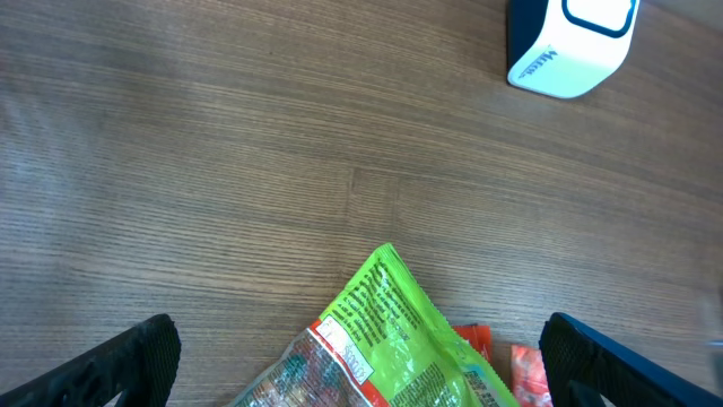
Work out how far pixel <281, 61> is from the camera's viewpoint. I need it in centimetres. That's 27.1 centimetres.
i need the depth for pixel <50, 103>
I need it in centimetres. The depth is 21.9 centimetres.
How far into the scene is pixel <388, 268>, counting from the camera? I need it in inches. It's roughly 9.2 inches from the lens.
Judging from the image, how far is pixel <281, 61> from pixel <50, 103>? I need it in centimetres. Best guess: 14.6 centimetres.
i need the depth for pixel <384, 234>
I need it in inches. It's roughly 10.6 inches from the lens.
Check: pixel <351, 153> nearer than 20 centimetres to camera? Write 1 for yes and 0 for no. 0
